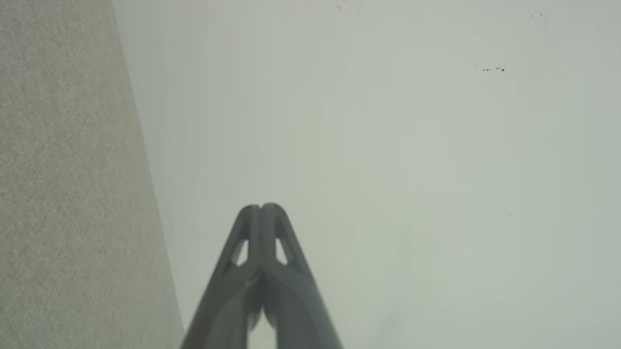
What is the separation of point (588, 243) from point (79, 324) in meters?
0.858

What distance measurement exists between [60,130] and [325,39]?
0.421 m

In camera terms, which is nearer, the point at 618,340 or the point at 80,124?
the point at 80,124

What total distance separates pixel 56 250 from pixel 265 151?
439 millimetres

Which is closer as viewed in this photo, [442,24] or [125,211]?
[125,211]

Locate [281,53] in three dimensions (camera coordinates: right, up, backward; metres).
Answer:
(-0.045, 0.185, -0.574)

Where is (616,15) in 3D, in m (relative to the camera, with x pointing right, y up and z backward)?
(0.435, 0.227, -0.562)

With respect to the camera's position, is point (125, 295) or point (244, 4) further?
point (244, 4)

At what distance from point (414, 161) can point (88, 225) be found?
0.529m

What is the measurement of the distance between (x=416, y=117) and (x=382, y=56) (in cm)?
11.5

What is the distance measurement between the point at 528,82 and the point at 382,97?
22.3cm

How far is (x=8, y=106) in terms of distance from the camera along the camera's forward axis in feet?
0.580

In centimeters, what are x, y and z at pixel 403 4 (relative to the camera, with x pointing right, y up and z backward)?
(13.0, 23.9, -54.6)

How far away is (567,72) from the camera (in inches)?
23.57

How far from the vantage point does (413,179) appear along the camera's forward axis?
674 millimetres

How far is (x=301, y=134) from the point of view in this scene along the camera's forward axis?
0.624 meters

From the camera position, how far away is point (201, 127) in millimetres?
635

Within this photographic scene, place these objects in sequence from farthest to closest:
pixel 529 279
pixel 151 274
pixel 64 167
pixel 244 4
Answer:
pixel 529 279 > pixel 244 4 > pixel 151 274 > pixel 64 167

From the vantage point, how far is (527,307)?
0.821 m

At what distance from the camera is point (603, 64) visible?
594 mm

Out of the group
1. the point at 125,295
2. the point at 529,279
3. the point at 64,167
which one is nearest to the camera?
the point at 64,167

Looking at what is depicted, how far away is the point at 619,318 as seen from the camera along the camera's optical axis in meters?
0.837

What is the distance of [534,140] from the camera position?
0.647 m
